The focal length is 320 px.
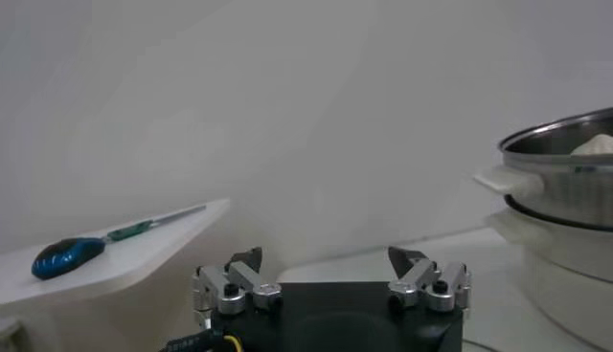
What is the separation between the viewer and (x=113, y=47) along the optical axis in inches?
25.19

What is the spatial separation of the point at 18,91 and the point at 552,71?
1.101 meters

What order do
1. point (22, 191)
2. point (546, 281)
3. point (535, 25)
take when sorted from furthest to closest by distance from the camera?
1. point (22, 191)
2. point (535, 25)
3. point (546, 281)

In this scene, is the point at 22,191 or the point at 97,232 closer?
the point at 97,232

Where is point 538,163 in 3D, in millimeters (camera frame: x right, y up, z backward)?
(234, 16, -319)

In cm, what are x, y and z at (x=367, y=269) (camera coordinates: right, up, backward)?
(11.6, -18.1, -63.0)

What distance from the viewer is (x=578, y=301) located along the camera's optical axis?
1.065ft

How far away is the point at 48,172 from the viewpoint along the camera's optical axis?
70.0 centimetres

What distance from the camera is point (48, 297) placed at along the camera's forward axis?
0.327m

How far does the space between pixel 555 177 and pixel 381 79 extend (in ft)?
1.293

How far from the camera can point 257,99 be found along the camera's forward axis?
0.651 m

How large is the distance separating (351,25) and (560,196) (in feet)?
1.550

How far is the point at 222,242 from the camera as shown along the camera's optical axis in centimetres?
72.3

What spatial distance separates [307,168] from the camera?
0.676 metres

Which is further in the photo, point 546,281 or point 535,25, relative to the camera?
point 535,25

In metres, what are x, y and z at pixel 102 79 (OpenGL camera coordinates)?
(-0.436, 0.208, -0.654)

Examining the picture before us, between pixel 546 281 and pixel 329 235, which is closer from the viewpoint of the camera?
pixel 546 281

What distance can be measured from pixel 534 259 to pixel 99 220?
83.1 cm

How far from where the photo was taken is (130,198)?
27.78 inches

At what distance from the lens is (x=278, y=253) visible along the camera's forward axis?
723 mm

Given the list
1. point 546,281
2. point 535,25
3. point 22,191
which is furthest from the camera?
point 22,191

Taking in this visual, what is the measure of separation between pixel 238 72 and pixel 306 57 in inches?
5.49

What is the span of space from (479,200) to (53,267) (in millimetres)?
743
